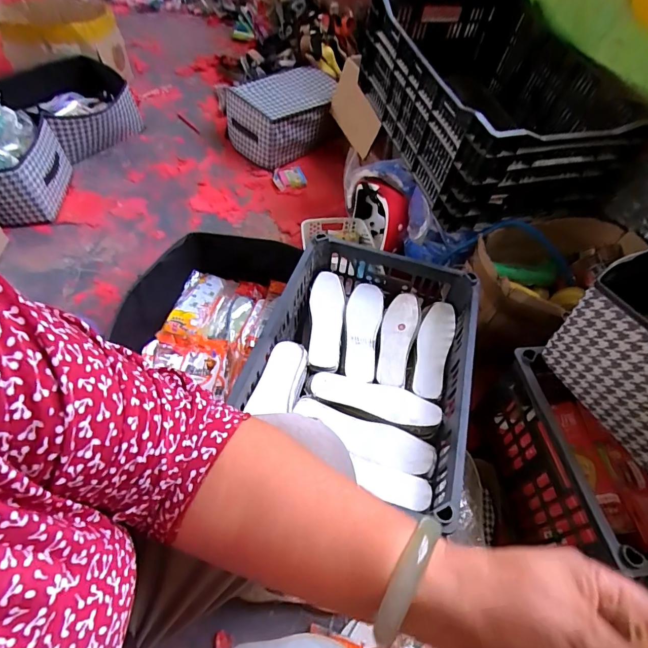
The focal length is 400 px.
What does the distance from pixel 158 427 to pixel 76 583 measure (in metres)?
0.087

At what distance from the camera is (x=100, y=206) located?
131.6 centimetres

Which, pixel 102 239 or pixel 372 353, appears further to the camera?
pixel 102 239

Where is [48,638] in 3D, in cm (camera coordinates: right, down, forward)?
(-13.3, 15.2, 19.7)

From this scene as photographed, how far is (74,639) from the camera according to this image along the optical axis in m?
0.208

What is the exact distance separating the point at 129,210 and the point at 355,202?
74.2cm

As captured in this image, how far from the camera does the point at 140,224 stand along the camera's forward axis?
1.273 meters

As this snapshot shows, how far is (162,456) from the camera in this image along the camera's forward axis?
256 mm

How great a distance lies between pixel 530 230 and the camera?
2.979ft

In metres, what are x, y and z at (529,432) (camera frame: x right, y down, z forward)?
(0.355, 0.187, 0.695)

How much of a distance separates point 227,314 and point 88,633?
80.6cm

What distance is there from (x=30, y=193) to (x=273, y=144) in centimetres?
79.3

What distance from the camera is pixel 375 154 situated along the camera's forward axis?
1218 mm

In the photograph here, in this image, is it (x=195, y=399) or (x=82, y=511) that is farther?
(x=195, y=399)

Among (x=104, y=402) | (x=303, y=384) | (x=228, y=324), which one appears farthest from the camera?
(x=228, y=324)

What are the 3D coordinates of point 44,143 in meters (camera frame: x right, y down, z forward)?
(-0.901, -0.581, 1.313)

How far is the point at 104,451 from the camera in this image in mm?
224

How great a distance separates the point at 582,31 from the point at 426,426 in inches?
37.52

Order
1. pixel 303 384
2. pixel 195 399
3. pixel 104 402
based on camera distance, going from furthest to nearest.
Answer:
pixel 303 384 → pixel 195 399 → pixel 104 402

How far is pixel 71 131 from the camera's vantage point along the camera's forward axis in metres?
1.441

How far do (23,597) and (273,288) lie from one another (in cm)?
88.3

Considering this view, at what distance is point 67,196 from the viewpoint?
131.8cm

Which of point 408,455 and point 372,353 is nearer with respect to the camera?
point 408,455
